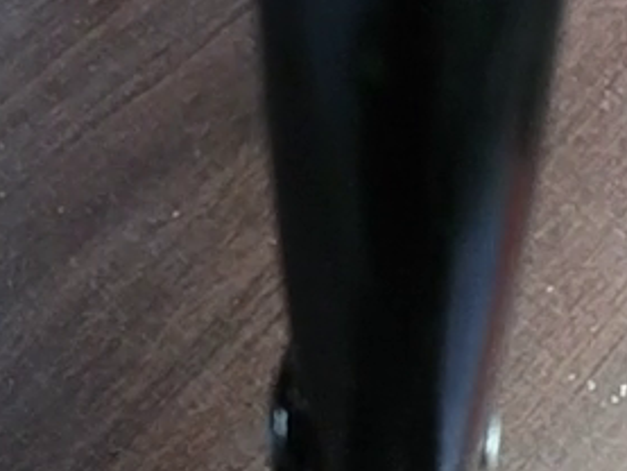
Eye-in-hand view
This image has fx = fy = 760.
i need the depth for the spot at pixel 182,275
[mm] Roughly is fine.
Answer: 209
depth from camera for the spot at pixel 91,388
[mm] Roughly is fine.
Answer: 202
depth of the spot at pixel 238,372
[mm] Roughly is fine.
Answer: 200
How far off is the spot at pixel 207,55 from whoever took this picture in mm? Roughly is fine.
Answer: 230
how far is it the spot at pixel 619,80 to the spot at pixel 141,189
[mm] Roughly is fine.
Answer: 147
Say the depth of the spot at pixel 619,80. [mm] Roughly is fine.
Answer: 216
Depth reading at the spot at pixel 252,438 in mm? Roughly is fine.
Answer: 195
